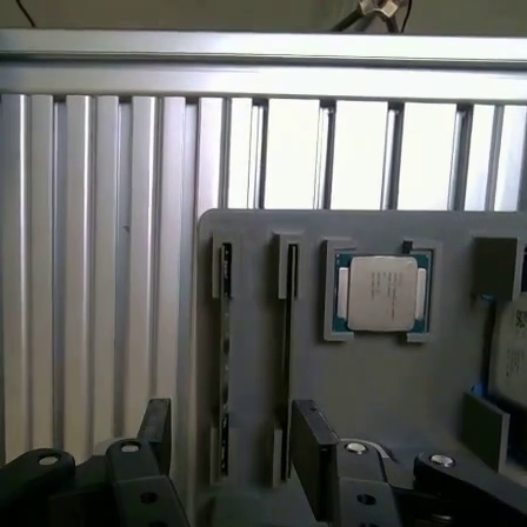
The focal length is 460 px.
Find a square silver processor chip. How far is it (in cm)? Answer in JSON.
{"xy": [382, 282], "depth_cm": 25.8}
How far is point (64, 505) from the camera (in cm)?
9.2
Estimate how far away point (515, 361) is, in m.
0.246
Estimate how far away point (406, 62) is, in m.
0.267
